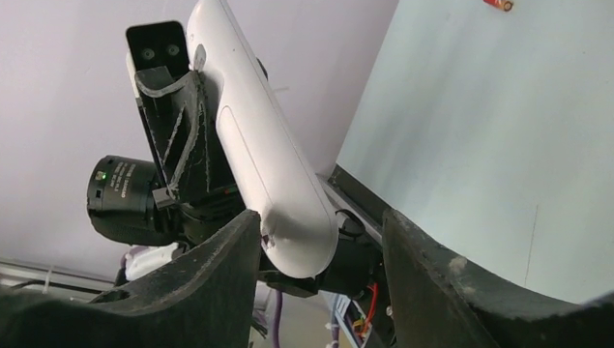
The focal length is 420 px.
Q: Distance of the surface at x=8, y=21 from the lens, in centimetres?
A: Approx. 59.3 cm
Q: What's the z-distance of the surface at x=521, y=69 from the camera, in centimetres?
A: Approx. 36.1 cm
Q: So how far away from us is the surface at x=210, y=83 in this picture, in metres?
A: Approx. 0.189 m
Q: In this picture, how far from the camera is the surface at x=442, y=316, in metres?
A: Approx. 0.076 m
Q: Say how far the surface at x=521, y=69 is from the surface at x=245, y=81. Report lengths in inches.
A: Approx. 11.5 in
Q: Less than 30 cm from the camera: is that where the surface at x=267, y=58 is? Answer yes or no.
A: No
